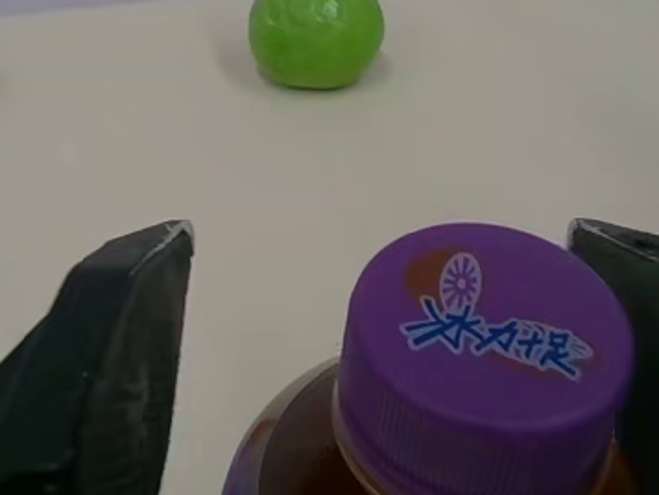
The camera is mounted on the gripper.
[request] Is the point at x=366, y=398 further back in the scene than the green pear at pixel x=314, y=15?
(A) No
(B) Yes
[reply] A
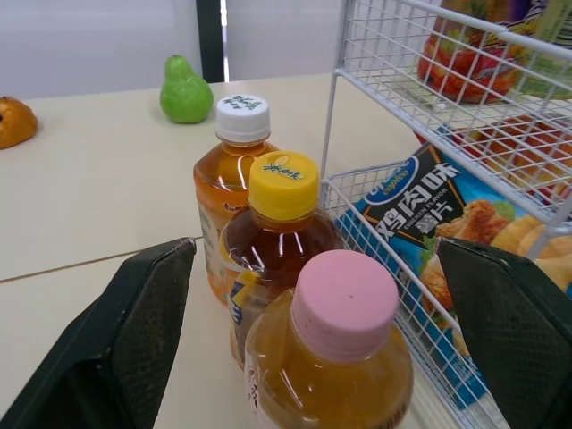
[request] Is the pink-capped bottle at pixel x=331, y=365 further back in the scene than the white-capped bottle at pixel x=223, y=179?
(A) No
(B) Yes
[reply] A
